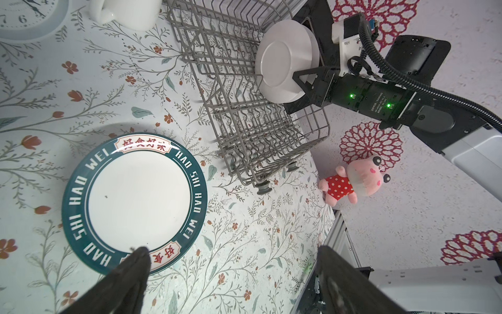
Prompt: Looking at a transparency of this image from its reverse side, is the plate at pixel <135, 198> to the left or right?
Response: right

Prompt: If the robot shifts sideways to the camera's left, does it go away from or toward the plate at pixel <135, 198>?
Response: toward

